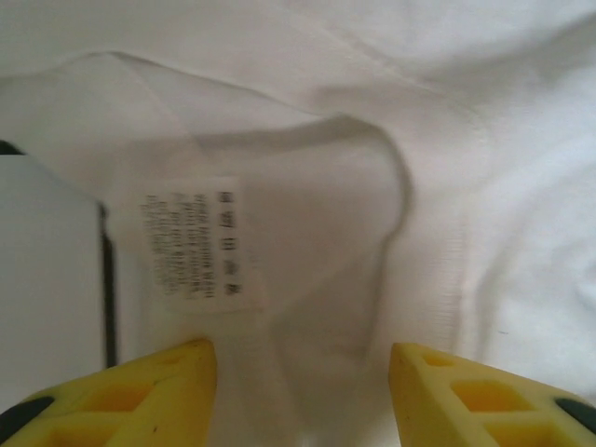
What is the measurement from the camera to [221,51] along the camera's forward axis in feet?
0.320

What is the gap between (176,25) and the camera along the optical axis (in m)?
0.097

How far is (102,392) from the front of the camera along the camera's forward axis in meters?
0.069

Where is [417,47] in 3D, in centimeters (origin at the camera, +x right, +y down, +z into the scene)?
(3.4, -4.9, 10.1)

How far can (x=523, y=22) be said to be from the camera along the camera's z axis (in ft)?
0.336

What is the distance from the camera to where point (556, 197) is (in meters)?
0.104

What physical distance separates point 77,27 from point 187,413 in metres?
0.099

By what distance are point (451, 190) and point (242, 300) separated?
0.064 meters

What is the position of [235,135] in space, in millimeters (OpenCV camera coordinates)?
(-16, -24, 98)

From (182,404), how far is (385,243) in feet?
0.205

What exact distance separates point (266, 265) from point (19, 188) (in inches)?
2.67

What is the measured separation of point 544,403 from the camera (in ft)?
0.205

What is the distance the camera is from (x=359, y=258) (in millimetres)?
100

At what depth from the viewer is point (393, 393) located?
0.091 meters

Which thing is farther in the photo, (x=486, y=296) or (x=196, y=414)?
(x=486, y=296)

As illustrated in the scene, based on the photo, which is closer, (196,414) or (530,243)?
(196,414)
